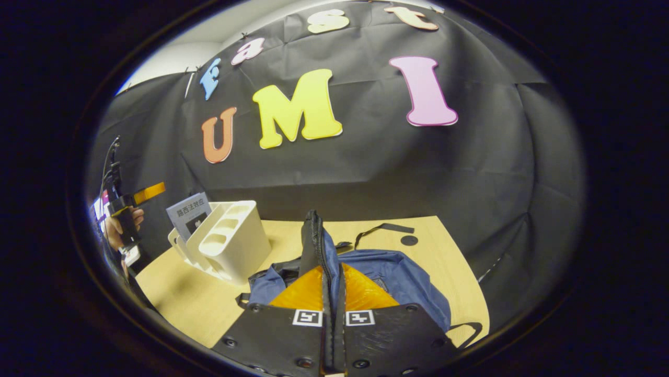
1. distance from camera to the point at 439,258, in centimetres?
Around 37.1 cm.
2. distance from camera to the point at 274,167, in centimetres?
Around 64.2 cm.
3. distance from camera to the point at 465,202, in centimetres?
Around 46.8 cm.
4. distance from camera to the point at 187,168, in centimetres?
Around 86.5 cm.
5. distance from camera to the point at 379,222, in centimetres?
Around 61.5 cm.
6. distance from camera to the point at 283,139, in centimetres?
Around 58.7 cm.
